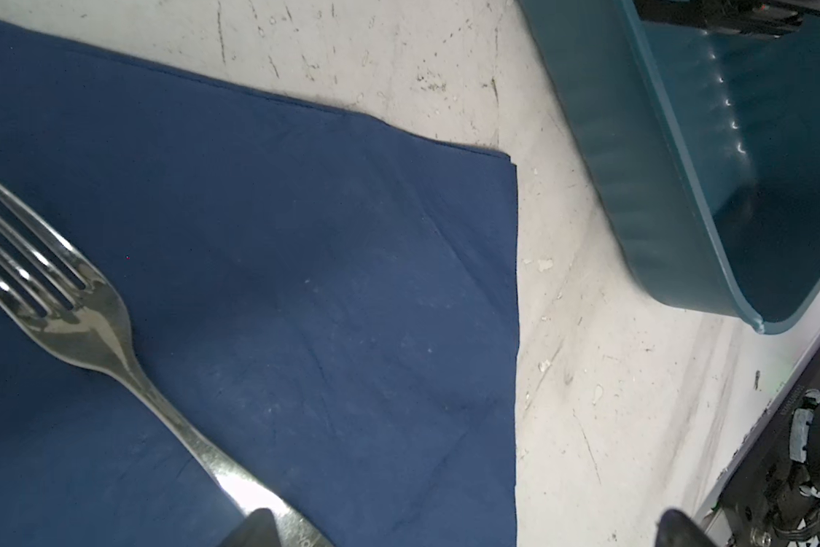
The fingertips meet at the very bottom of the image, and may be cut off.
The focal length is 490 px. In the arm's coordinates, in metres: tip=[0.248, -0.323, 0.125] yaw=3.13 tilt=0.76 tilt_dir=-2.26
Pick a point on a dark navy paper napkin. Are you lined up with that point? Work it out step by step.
Dark navy paper napkin: pixel (298, 238)
Where the gripper would land if lowered straight down: (322, 431)
Error right in the picture ≈ -0.012 m
Error up in the picture ≈ 0.066 m
Picture right, in the arm's axes = (cos(yaw), sin(yaw)) = (cos(3.13), sin(3.13)) = (-1.000, 0.012)
Picture up, in the arm's axes = (-sin(yaw), cos(yaw)) = (-0.012, -1.000)
Move = error right * picture right + error up * picture up = -0.012 * (-1.000, 0.012) + 0.066 * (-0.012, -1.000) = (0.011, -0.066) m
Goal = tip + move = (0.248, -0.323) + (0.011, -0.066) = (0.259, -0.389) m
Distance to move = sqrt(0.011^2 + (-0.066)^2) = 0.067 m
Lined up (within 0.02 m)? 0.067 >= 0.02, so no
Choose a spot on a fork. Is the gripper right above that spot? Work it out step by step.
Fork: pixel (65, 308)
Where the gripper would land if lowered straight down: (322, 431)
Error right in the picture ≈ -0.077 m
Error up in the picture ≈ 0.042 m
Picture right, in the arm's axes = (cos(yaw), sin(yaw)) = (cos(3.13), sin(3.13)) = (-1.000, 0.012)
Picture up, in the arm's axes = (-sin(yaw), cos(yaw)) = (-0.012, -1.000)
Move = error right * picture right + error up * picture up = -0.077 * (-1.000, 0.012) + 0.042 * (-0.012, -1.000) = (0.076, -0.043) m
Goal = tip + move = (0.248, -0.323) + (0.076, -0.043) = (0.324, -0.366) m
Distance to move = sqrt(0.076^2 + (-0.043)^2) = 0.087 m
Lined up (within 0.02 m)? 0.087 >= 0.02, so no
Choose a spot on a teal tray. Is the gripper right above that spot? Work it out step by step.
Teal tray: pixel (711, 123)
Where the gripper would land if lowered straight down: (322, 431)
Error right in the picture ≈ 0.246 m
Error up in the picture ≈ 0.156 m
Picture right, in the arm's axes = (cos(yaw), sin(yaw)) = (cos(3.13), sin(3.13)) = (-1.000, 0.012)
Picture up, in the arm's axes = (-sin(yaw), cos(yaw)) = (-0.012, -1.000)
Move = error right * picture right + error up * picture up = 0.246 * (-1.000, 0.012) + 0.156 * (-0.012, -1.000) = (-0.248, -0.153) m
Goal = tip + move = (0.248, -0.323) + (-0.248, -0.153) = (0.000, -0.476) m
Distance to move = sqrt((-0.248)^2 + (-0.153)^2) = 0.291 m
Lined up (within 0.02 m)? 0.291 >= 0.02, so no
